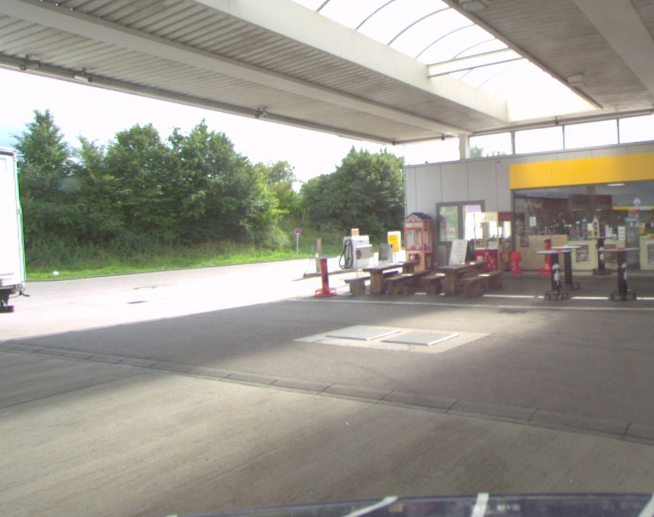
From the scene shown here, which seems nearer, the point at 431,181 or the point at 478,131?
the point at 478,131

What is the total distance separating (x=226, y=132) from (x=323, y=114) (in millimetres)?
24187

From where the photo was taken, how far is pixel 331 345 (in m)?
8.46

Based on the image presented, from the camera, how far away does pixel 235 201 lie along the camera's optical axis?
3414 centimetres

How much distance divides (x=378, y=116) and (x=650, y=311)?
8.80m

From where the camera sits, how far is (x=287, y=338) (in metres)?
9.67

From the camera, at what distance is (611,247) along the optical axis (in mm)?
14131

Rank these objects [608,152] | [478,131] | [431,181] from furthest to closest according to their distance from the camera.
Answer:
[431,181] > [478,131] > [608,152]

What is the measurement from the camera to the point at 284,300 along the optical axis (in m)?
16.2

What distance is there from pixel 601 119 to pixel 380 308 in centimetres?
904

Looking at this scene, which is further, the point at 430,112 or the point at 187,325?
the point at 430,112

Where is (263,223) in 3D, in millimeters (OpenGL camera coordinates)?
(-3869, 2465, -38485)

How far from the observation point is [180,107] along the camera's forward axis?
46.3ft

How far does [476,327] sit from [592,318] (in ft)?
7.62

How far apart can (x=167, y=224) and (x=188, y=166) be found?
355 centimetres

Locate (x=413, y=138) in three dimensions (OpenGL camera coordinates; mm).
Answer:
(3092, 4329, -18548)

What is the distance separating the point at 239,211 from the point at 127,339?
26.4 m

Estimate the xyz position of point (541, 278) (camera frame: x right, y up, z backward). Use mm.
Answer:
(6397, -632, -14707)

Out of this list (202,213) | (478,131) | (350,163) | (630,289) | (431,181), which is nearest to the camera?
(630,289)

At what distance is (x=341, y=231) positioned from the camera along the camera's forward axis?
137 ft

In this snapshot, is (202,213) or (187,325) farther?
(202,213)

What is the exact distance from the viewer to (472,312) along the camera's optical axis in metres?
11.1

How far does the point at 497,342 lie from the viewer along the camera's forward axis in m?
7.74
